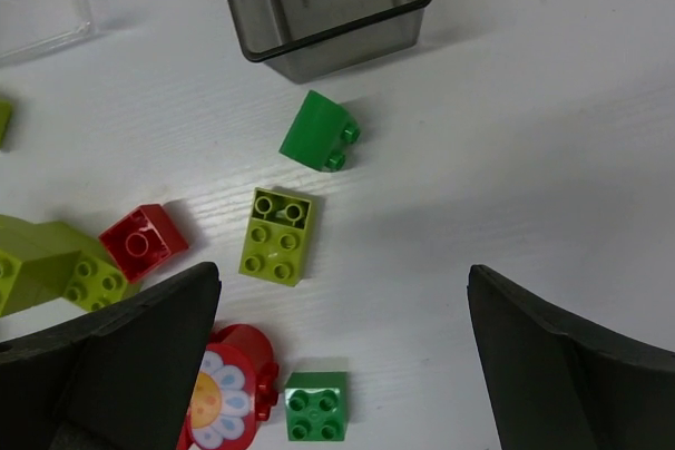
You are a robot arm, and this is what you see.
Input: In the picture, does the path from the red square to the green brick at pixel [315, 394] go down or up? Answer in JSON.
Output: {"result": "down"}
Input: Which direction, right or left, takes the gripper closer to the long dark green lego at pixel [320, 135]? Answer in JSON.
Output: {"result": "left"}
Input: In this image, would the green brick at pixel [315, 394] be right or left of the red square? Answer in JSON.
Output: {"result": "right"}
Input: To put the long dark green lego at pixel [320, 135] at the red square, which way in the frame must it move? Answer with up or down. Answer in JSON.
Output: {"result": "down"}
